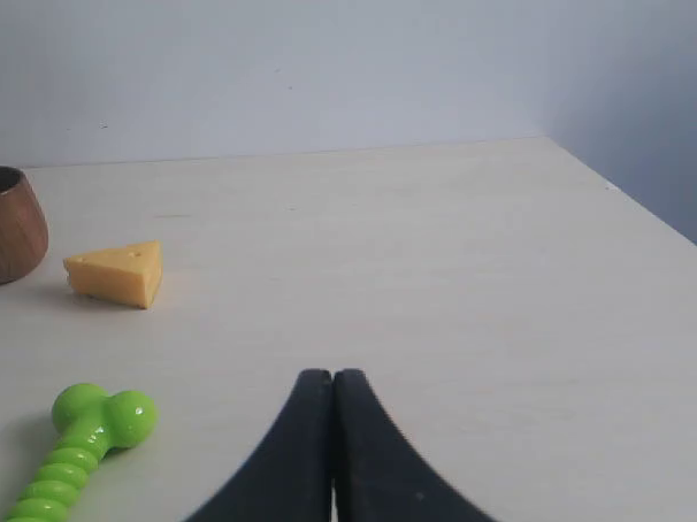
The gripper should line up with the green bone toy; which way should it move sideways? Left.
Would going 15 centimetres forward leave the gripper's fingertips short of the cheese wedge? Yes.
To get to the green bone toy, does the cheese wedge need to travel up or down in the frame? Down.
